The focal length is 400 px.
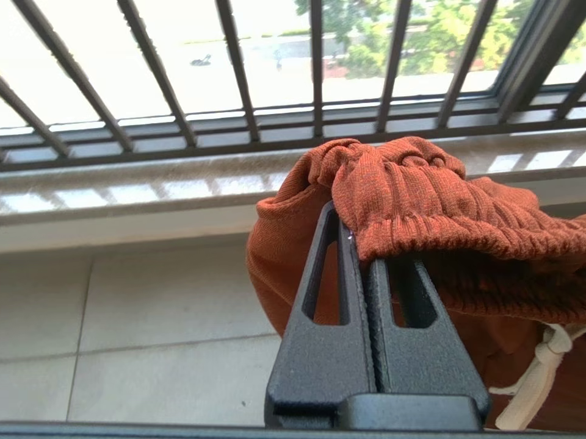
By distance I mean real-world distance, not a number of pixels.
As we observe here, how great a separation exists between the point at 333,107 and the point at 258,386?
0.678 m

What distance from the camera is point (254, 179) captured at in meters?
0.861

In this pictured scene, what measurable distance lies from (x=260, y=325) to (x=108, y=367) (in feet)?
1.259

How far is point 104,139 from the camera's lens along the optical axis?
0.878 meters

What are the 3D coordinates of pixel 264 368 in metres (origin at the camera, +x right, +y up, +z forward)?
(-0.070, -0.366, 0.972)

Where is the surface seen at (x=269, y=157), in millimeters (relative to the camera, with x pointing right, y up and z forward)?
(-50, 136, 878)

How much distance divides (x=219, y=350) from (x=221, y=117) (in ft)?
1.858

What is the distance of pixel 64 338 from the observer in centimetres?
104.4

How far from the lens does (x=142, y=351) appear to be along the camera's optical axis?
3.332ft

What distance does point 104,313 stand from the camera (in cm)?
106.8

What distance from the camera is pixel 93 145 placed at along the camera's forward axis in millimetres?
883

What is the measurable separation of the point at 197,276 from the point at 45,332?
1.327 feet

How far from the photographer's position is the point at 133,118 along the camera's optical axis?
35.16 inches

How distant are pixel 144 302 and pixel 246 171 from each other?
482 mm

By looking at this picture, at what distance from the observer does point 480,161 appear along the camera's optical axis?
2.715 ft

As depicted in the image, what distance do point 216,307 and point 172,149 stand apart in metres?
0.430

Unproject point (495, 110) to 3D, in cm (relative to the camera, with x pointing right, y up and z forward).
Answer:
(43.8, 23.7, 82.3)

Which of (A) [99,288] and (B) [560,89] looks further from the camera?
(A) [99,288]

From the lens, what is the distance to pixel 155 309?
1.063 metres
